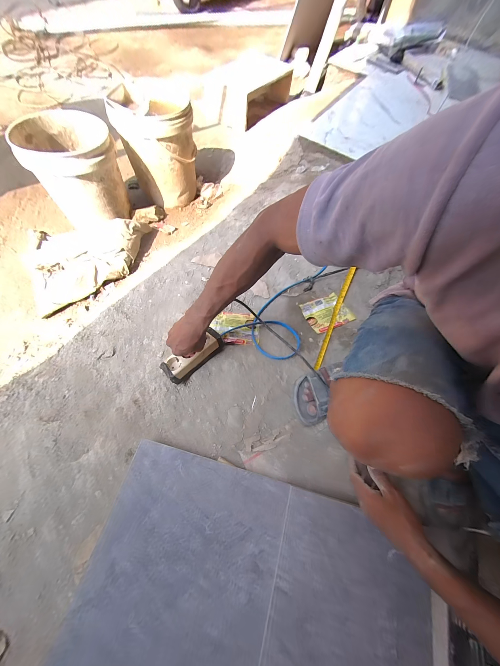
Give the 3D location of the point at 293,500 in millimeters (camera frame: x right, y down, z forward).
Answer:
(83, 322, 437)

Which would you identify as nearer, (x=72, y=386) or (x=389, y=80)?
(x=72, y=386)

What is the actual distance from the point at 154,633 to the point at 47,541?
0.817ft

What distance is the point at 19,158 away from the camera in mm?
741

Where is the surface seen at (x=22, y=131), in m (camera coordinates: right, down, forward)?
(-0.800, -0.708, 0.799)

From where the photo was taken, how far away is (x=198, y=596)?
0.375 meters

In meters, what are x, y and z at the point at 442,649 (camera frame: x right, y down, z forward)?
(0.337, 0.555, 0.398)

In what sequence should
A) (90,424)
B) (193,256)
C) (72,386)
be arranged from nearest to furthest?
(90,424)
(72,386)
(193,256)

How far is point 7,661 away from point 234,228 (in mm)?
1217

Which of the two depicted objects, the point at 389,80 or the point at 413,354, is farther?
the point at 389,80

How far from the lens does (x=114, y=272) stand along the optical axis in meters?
0.888

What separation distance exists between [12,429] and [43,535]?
26.3 centimetres

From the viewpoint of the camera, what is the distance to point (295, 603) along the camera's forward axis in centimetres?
37.6

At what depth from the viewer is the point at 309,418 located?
0.527 meters

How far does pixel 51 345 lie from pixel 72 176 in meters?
0.580

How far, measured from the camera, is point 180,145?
91.9cm

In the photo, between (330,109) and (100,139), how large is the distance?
46.38 inches

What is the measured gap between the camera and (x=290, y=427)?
20.57 inches

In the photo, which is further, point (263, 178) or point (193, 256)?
point (263, 178)

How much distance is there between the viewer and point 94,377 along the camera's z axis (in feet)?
2.040

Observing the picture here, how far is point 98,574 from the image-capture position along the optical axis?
384 millimetres

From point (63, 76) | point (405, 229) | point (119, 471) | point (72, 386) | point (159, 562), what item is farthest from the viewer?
point (63, 76)

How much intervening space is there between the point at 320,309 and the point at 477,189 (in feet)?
1.903
